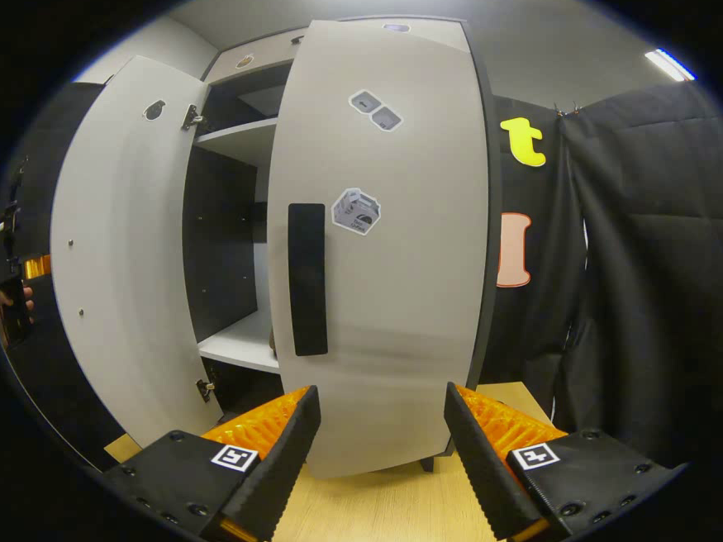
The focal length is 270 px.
For the point at column 537, row 253 and the point at column 263, row 129, whose distance to the camera is larger?
point at column 537, row 253

Where along the depth axis is the point at column 473, row 290, counting from the camera? Answer in inches. Leave out the unit.
11.5

Which is the closer of the two, the point at column 377, row 415 or the point at column 516, row 182?
point at column 377, row 415

What is the Euclidean distance between the point at column 516, row 182 and the point at column 537, row 253? Answer in inches. Leave out the unit.
12.8

How far is the point at column 180, row 205 from me, looking through this camera? Answer in inches. Leave out the unit.
14.6

Please verify whether the lens is less than 36 inches from the point at column 225, row 157. Answer yes or no.
yes

If I drew a straight line from the point at column 225, row 157 to the point at column 377, row 415, how long would it be? Answer in inches. Leave out the unit.
24.7

